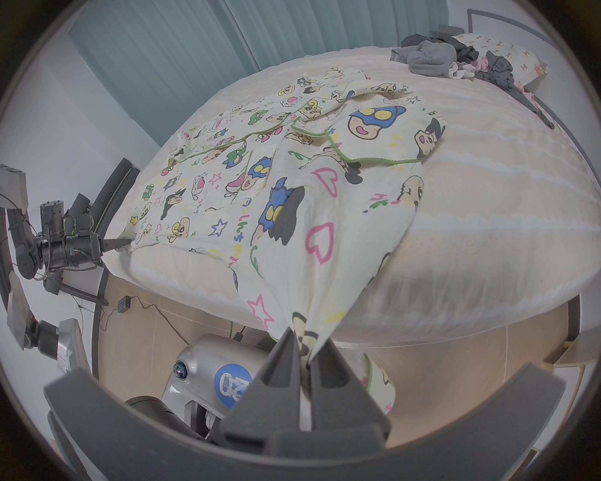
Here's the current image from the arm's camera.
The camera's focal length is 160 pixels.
- So how far away from us is the spot at (201, 365) in this picture?
- approx. 27.6cm
- Please tell me the depth of the spot at (155, 253) as seen from the camera.
- approx. 19.8cm
- What's the range from the camera to the spot at (350, 122)?
- approx. 12.7cm
- How far is the spot at (188, 196) from where the picture was taken?
- approx. 21.0cm
- Give me the range from the camera to the spot at (445, 214).
- approx. 10.0cm
